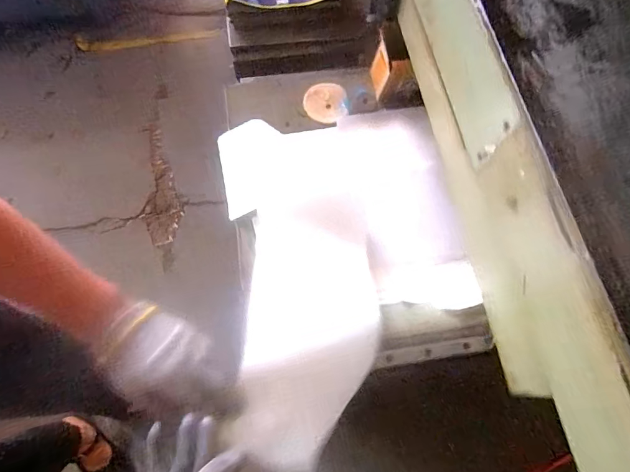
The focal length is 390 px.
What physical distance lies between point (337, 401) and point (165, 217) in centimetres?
98.2

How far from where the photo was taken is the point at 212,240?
1288mm

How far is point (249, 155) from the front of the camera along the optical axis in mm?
859

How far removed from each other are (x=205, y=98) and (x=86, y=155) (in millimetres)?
480

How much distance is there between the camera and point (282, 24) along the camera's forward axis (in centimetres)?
99.4

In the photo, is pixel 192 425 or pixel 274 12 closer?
pixel 192 425

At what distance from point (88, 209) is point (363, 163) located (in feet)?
3.225

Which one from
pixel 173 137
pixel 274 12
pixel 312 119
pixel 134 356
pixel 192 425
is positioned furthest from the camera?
pixel 173 137

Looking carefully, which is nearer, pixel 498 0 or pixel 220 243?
pixel 498 0

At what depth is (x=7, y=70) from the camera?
4.551ft

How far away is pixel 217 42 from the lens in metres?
1.551

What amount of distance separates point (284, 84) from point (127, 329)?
699 mm

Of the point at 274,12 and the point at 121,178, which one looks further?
the point at 121,178

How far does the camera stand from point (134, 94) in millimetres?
1458

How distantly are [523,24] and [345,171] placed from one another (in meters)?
0.454

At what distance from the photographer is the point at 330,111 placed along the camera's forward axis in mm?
890

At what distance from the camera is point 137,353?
0.371 meters

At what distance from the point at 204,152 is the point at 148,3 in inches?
35.57

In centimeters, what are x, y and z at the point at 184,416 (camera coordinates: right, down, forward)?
(-14.8, 20.3, 43.7)

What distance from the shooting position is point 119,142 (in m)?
1.396

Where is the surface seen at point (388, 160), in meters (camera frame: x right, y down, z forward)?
(0.161, -0.170, 0.860)

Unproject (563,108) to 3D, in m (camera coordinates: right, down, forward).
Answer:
(0.275, -0.142, 0.434)

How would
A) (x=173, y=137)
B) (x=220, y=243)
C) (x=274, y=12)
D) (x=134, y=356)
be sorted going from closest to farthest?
(x=134, y=356)
(x=274, y=12)
(x=220, y=243)
(x=173, y=137)
